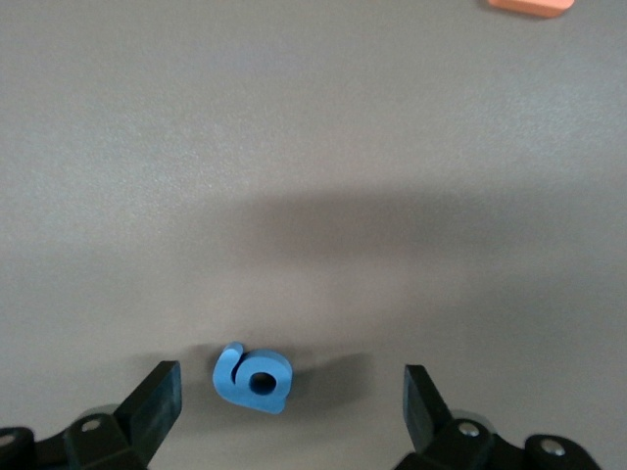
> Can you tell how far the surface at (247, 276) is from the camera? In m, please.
It's roughly 0.162 m from the lens.
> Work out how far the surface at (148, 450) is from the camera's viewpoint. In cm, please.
Estimated at 12.2 cm.
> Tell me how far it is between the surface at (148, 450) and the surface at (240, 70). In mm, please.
Somewhere around 143 mm.
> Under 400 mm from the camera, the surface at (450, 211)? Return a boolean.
true
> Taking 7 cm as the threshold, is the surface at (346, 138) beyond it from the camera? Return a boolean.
true
